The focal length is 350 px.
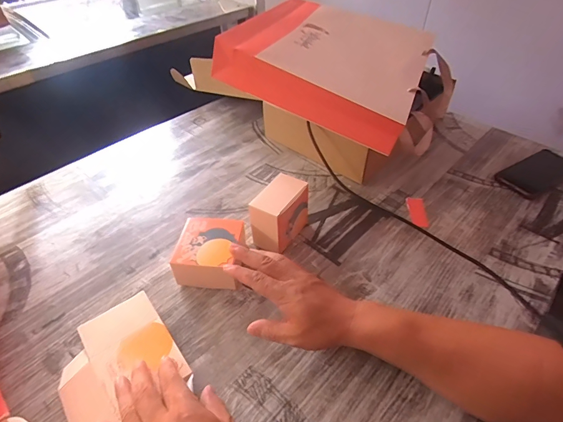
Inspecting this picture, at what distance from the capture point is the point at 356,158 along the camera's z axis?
622mm

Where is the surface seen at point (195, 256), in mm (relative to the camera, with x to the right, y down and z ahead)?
(-116, 61, 470)

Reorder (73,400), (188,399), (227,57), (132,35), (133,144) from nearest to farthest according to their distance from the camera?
(188,399) < (73,400) < (227,57) < (133,144) < (132,35)

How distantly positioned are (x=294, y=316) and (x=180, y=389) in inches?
5.43

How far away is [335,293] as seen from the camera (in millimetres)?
419

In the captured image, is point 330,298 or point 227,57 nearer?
point 330,298

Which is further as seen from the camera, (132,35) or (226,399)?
(132,35)

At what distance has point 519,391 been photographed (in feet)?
1.086

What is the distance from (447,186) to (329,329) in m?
0.403

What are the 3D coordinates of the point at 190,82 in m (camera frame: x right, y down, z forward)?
(-0.231, -0.326, 0.882)

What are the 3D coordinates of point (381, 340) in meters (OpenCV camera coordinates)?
(0.108, 0.139, 0.372)

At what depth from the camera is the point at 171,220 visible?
0.591 metres

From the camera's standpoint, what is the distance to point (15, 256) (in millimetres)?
544

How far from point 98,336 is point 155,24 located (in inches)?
40.68

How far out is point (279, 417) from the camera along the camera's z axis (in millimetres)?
374

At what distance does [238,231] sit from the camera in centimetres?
49.5

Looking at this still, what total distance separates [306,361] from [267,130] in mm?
502

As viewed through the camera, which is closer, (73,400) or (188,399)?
(188,399)

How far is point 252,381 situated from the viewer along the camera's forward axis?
402 mm

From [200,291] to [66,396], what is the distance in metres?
0.186

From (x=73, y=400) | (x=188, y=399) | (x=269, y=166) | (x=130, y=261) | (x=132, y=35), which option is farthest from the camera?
(x=132, y=35)

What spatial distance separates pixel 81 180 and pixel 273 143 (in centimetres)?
38.7

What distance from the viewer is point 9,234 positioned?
1.897ft
